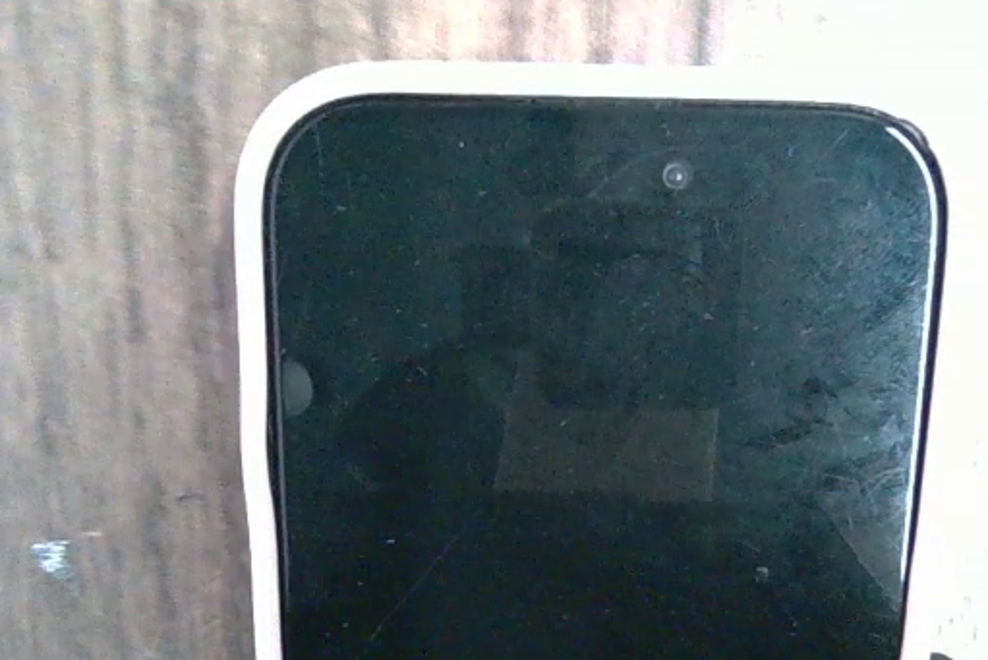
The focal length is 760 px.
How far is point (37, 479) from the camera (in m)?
0.093
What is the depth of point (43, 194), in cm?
8.8
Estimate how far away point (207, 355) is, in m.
0.092
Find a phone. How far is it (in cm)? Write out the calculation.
Position in the image: (588, 326)
Opposite edges: (245, 473), (920, 480)
Apparent size = √((920 − 245)² + (480 − 473)²) = 675 px
Real size ≈ 7.2 cm
Distance = focal length × real size ÷ apparent size = 760 × 7.2 ÷ 675 = 8.1 cm
